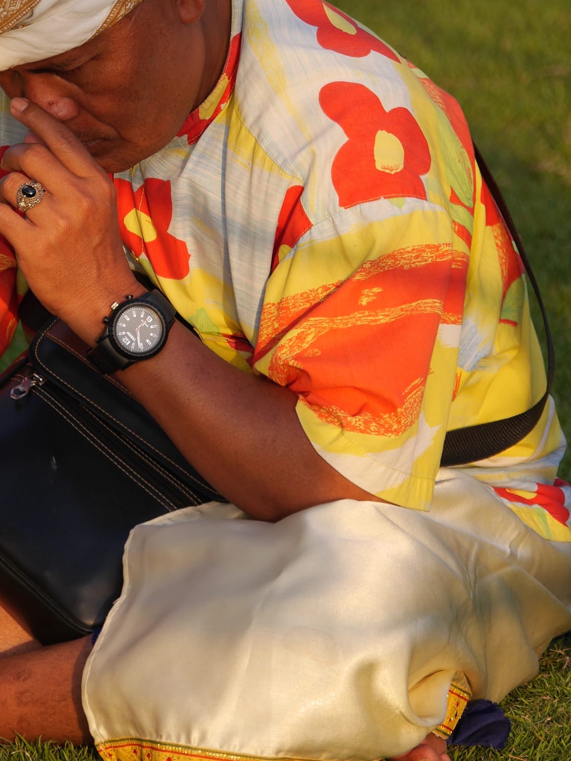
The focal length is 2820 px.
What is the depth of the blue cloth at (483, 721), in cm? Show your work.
Edges: (447, 739), (508, 738)
True size ≈ 10.9 cm
Size in the image = √((508 − 447)² + (739 − 738)²) = 61 px
Depth = focal length × true size ÷ size in the image = 2820 × 10.9 ÷ 61 = 503.9 cm
